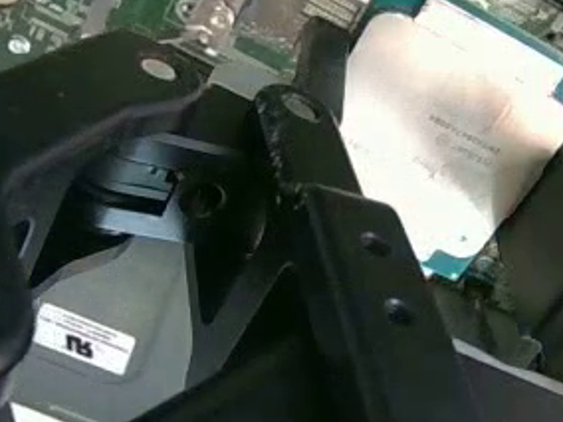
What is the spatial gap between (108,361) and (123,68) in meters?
0.161

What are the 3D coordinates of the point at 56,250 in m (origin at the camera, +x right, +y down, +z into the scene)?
(-0.027, 0.005, 0.102)

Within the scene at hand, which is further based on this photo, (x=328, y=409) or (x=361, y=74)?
(x=361, y=74)

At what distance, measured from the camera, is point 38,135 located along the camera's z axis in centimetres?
8.7

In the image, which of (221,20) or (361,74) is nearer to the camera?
(361,74)

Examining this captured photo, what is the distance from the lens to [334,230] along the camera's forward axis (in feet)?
0.281

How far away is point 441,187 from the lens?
0.476ft

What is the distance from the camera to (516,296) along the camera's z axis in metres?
0.137

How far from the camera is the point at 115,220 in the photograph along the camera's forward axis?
105 millimetres

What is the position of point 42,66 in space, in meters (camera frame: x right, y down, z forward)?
(-0.028, -0.017, 0.097)

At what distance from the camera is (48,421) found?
0.217 m

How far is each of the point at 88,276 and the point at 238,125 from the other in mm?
171

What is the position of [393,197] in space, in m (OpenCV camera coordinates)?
(0.021, -0.003, 0.147)

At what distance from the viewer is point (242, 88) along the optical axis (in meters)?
0.318

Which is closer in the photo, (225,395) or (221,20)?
(225,395)

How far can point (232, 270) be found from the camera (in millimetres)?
107

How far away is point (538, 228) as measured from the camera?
0.137 meters

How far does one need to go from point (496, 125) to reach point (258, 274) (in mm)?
62

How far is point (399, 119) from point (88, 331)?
0.491ft

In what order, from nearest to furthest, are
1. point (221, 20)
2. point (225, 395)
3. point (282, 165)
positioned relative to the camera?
point (225, 395)
point (282, 165)
point (221, 20)

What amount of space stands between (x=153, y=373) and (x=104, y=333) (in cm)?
2.0

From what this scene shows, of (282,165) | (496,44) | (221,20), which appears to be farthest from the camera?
(221,20)
